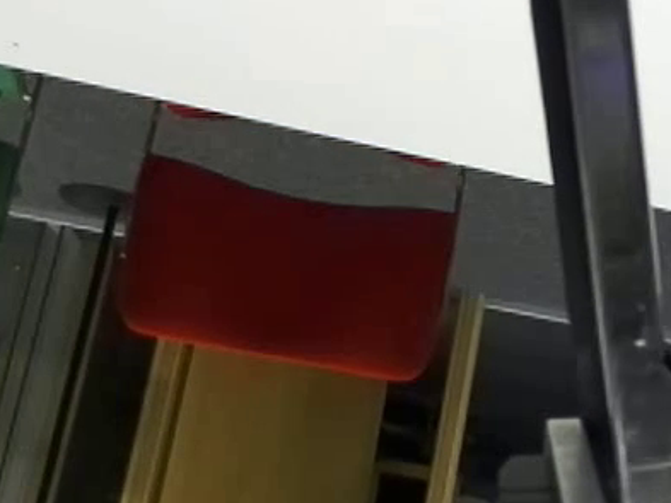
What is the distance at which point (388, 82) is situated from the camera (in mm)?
839

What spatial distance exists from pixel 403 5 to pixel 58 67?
1.079 feet

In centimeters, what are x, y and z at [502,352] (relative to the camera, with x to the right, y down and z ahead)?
(63.7, 38.2, 436.3)

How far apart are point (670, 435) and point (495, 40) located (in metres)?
0.620

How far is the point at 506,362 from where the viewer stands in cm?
446.1

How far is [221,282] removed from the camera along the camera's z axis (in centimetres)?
179.2

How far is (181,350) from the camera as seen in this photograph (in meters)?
4.095

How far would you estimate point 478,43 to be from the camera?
755mm

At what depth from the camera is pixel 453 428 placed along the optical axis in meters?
4.027

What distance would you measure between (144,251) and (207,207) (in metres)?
0.123

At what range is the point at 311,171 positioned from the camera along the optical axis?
2.676 metres

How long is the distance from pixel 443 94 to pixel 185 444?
3.333 metres

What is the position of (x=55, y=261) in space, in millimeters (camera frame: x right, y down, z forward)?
(-941, 46, 4160)

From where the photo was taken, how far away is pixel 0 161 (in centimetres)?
192.5

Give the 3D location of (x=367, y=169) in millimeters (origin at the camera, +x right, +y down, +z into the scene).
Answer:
(80, -181, 2672)

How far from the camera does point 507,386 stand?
468.7cm
